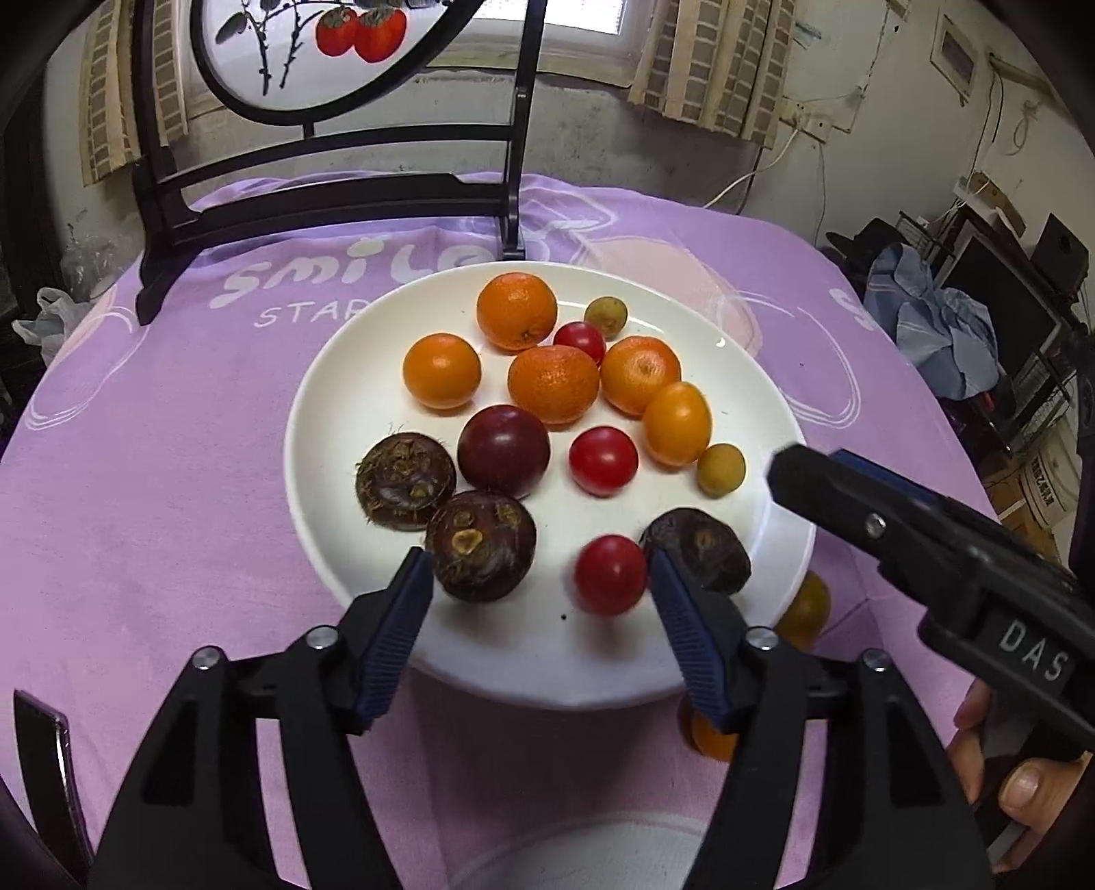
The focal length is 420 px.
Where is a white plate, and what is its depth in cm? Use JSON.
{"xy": [530, 647], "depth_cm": 14.3}
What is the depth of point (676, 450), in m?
0.188
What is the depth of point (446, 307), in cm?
23.8
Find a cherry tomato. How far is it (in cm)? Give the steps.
Pixel: (602, 461)
Endpoints: (575, 481), (630, 439)
Apparent size = √((630 − 575)² + (481 − 439)²) = 69 px
Actual size ≈ 3.0 cm
Depth = focal length × actual size / apparent size = 420 × 3.0 / 69 = 18.3 cm
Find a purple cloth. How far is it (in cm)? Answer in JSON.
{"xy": [184, 387], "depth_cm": 19.7}
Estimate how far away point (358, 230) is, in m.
0.319
